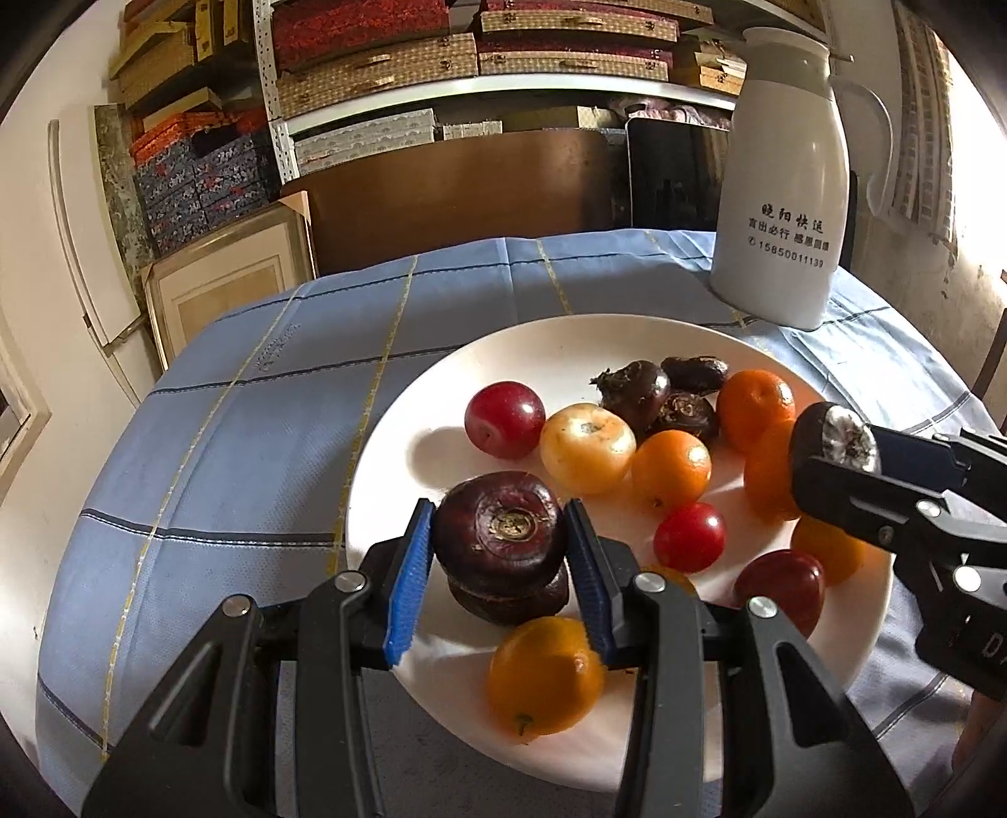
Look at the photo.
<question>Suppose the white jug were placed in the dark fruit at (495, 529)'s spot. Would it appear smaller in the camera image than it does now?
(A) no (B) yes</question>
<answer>A</answer>
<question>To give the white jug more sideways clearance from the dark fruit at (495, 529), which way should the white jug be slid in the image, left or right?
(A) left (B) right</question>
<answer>B</answer>
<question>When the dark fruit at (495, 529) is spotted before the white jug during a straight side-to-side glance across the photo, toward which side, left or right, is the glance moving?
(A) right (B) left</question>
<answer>A</answer>
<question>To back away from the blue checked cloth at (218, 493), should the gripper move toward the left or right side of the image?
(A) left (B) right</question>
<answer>B</answer>
